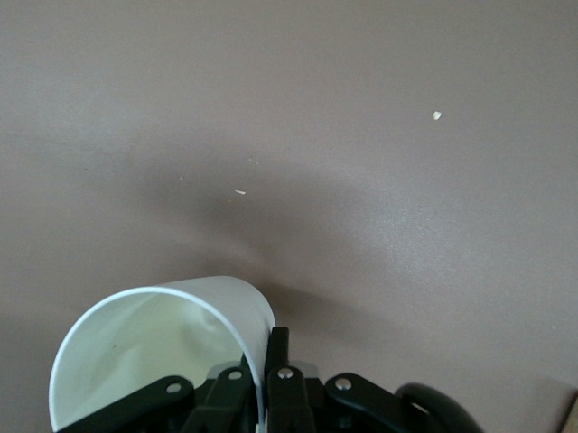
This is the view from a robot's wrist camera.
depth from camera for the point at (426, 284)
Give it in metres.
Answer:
0.207 m.
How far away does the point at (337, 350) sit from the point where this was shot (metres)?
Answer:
0.212 m.
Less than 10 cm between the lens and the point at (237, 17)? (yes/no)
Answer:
No.
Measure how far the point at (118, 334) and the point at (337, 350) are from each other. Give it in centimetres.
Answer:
12.4 cm.
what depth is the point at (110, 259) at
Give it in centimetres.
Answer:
22.4 cm.
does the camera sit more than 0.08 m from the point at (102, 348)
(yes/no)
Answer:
Yes.
